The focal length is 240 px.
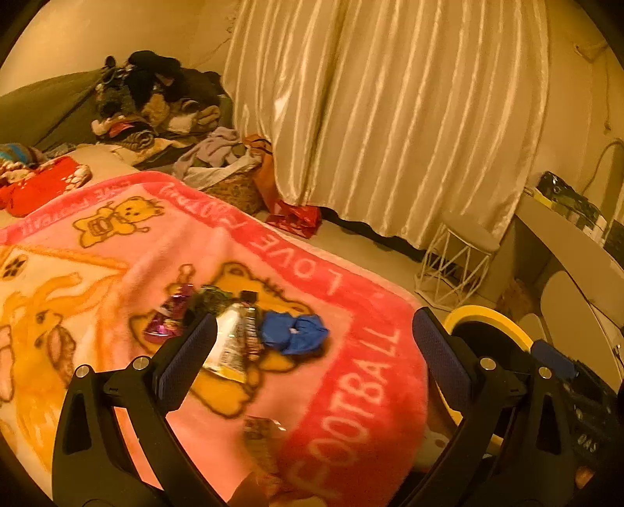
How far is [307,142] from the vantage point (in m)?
1.321

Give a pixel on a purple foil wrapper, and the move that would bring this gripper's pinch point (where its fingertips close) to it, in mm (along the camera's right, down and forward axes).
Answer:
(172, 316), offset (-145, 36, 82)

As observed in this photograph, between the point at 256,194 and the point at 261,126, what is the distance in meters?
0.507

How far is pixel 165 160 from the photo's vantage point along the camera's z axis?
1282 mm

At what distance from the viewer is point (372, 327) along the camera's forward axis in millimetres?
305

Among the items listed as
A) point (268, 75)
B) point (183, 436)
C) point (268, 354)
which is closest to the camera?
point (183, 436)

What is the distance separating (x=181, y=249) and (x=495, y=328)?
1.821 feet

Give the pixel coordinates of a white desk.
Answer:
(566, 242)

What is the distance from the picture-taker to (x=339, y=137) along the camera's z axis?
51.89 inches

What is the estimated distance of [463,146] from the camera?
40.88 inches

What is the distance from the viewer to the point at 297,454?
0.484ft

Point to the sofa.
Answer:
[48, 112]

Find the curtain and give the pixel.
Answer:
(390,117)

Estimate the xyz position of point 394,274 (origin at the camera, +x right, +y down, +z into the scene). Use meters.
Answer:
(0.473, 0.151, 1.325)

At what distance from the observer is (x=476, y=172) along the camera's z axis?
106.7 centimetres

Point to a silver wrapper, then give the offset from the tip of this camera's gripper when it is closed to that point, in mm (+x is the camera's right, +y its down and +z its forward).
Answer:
(230, 343), offset (-78, 58, 80)

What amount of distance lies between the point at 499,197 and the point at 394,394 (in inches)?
51.97

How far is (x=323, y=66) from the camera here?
1.091 metres

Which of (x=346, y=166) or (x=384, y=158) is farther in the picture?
(x=346, y=166)

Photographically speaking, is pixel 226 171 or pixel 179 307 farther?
pixel 226 171

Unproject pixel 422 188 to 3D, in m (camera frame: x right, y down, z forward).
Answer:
(0.626, -0.341, 1.236)

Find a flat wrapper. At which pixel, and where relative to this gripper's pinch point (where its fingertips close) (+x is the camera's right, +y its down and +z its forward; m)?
[261,433], offset (-0.042, 0.120, 0.023)

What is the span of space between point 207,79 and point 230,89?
24.8 centimetres
